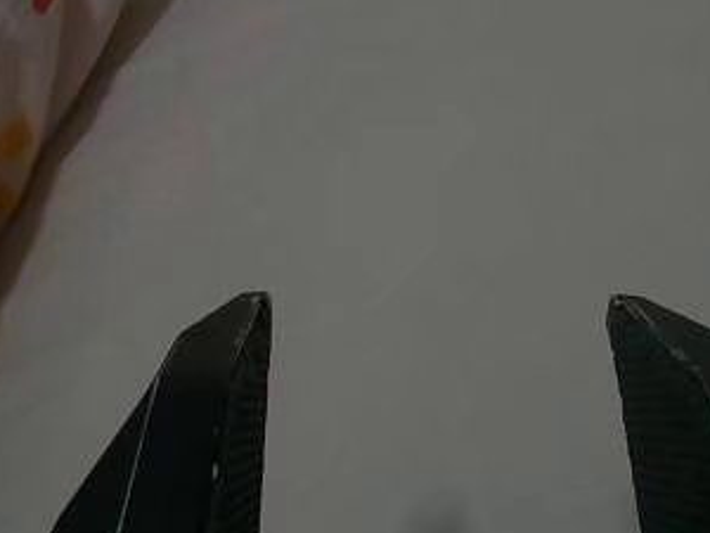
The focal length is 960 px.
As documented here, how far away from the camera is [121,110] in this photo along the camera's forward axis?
42.1 cm

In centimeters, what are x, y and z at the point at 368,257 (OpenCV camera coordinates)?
(0.4, -0.4, 30.7)

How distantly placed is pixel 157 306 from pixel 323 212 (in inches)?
2.59

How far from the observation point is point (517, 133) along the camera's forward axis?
313mm

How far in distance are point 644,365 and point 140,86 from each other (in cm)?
36.0

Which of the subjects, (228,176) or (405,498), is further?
(228,176)

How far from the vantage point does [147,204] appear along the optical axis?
37.0cm

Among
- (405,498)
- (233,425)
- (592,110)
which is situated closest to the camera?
(233,425)

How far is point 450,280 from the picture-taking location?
0.944 feet

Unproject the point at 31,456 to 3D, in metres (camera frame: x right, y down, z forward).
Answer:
(-0.104, 0.060, 0.313)

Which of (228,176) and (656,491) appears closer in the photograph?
(656,491)

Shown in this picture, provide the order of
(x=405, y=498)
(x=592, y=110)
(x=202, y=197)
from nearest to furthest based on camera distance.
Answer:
(x=405, y=498) → (x=592, y=110) → (x=202, y=197)

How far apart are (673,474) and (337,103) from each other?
11.10 inches

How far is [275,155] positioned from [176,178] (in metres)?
0.044

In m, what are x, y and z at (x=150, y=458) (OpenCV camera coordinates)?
(-0.017, 0.016, 0.081)

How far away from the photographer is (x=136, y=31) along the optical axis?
18.18 inches

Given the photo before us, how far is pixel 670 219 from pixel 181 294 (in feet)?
0.534

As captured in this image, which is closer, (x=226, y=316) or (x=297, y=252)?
(x=226, y=316)

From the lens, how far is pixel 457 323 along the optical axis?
0.277 m

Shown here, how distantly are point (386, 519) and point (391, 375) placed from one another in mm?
42

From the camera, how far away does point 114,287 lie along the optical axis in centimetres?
34.7

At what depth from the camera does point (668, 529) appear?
0.311 ft

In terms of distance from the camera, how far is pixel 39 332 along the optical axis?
0.349 meters
